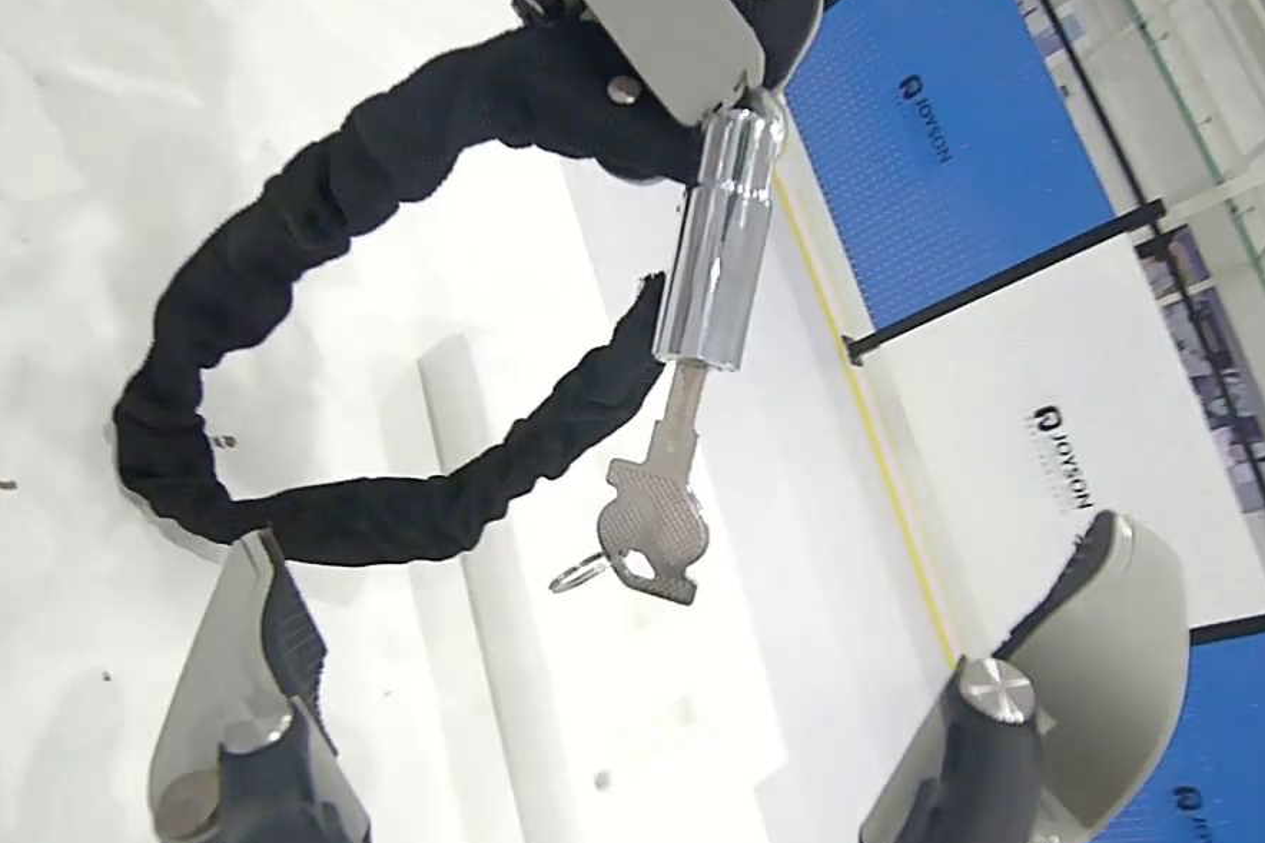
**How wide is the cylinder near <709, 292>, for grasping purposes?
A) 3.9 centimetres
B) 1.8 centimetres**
B

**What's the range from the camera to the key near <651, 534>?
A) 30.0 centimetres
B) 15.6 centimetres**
B

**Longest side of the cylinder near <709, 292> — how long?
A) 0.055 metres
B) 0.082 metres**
A

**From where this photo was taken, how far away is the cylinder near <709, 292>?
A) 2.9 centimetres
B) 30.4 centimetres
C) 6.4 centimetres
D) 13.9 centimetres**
D

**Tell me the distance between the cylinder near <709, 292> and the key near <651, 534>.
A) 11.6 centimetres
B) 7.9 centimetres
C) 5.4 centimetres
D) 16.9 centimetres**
C

